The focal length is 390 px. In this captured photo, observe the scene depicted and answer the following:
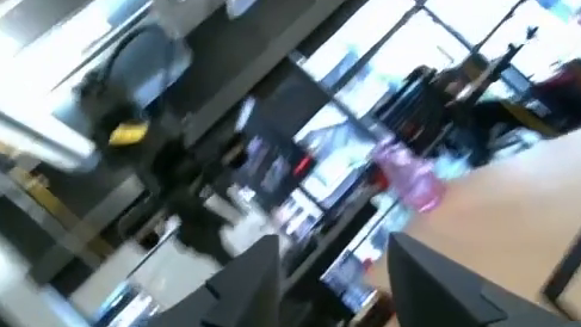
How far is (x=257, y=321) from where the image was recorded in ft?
0.233

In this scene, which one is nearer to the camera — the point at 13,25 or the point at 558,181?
the point at 558,181

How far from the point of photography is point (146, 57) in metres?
3.075

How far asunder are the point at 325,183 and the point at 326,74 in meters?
1.063

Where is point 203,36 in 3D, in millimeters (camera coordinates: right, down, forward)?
(-812, -1185, 3697)

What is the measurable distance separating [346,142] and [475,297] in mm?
3686

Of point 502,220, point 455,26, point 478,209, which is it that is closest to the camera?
point 502,220

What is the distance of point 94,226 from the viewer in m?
3.356

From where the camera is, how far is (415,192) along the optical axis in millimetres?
508

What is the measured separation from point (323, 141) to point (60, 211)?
7.923 feet

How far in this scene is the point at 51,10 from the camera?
7.806 ft

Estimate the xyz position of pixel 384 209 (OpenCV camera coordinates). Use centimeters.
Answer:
(30.5, 14.9, 124.1)

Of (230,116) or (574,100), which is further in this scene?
(230,116)

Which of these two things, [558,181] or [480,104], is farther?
[480,104]

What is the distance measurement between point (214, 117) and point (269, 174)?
220.7 cm

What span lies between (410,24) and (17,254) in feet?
13.769

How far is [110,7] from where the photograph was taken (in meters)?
2.696

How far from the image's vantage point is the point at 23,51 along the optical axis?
238.9cm

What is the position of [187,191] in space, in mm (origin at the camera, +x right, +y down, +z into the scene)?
(-118, 33, 448)

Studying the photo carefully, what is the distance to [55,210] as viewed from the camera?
3.338 m

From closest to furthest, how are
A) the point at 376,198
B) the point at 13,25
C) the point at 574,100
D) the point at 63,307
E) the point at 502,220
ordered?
1. the point at 502,220
2. the point at 376,198
3. the point at 13,25
4. the point at 574,100
5. the point at 63,307

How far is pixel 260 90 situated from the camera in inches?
146.98

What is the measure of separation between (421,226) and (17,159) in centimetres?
378.7
